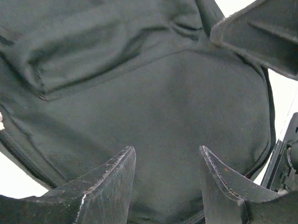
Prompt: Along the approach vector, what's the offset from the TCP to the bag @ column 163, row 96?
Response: 11.0cm

